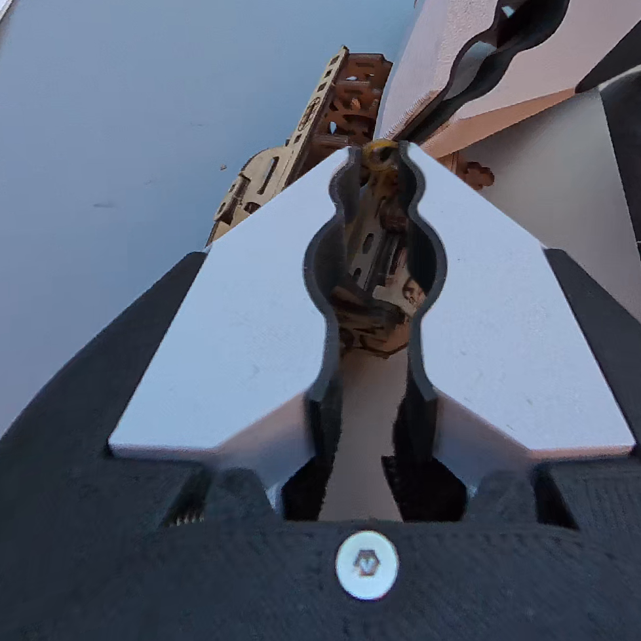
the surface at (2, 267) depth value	201 millimeters
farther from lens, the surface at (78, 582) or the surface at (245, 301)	the surface at (245, 301)
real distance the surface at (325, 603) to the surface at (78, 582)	23 millimeters
